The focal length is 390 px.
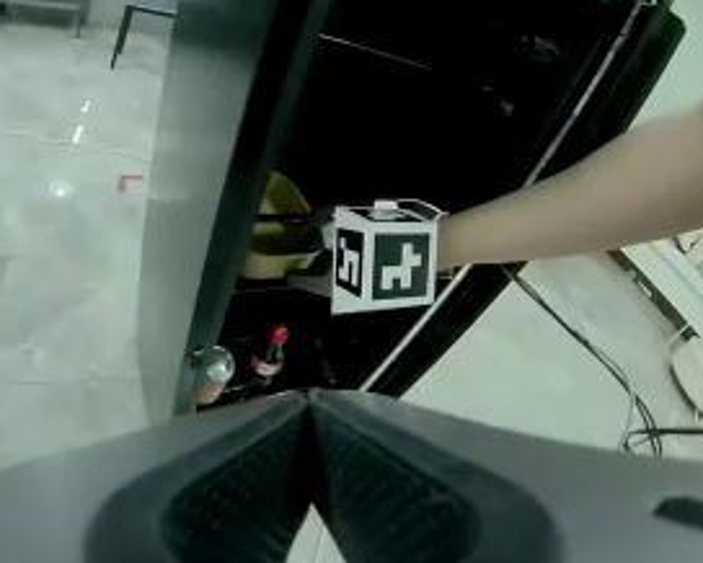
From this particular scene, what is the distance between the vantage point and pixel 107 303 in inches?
38.08

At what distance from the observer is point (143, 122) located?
1.536m

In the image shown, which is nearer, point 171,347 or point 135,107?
point 171,347

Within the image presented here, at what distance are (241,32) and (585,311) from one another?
93.51 inches

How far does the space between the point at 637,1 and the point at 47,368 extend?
1.251 meters

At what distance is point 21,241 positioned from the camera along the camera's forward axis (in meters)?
0.938

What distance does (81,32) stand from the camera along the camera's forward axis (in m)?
1.847

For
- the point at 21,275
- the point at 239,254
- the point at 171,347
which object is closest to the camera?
the point at 239,254

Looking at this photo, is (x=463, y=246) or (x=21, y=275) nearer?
(x=463, y=246)

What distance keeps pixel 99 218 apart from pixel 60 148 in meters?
0.442

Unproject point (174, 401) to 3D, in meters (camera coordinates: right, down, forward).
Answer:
(-0.247, 0.180, 0.529)

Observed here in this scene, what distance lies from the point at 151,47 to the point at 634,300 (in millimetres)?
3713

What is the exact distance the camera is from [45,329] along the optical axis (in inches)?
33.06

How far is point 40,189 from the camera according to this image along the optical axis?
3.523 ft

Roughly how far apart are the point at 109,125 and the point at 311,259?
5.082 feet

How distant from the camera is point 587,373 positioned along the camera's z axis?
66.72 inches

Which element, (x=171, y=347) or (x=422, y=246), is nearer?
(x=422, y=246)

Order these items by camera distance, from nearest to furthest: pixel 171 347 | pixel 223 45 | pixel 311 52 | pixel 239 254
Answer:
pixel 311 52
pixel 223 45
pixel 239 254
pixel 171 347

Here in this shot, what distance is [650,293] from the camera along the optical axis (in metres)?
2.641

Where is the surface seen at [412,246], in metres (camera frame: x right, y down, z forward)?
(0.047, -0.026, 0.304)

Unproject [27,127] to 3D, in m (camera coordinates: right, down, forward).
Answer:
(-1.335, -0.582, 1.203)

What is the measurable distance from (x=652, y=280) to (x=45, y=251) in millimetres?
3545

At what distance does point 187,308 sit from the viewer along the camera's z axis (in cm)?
39.3
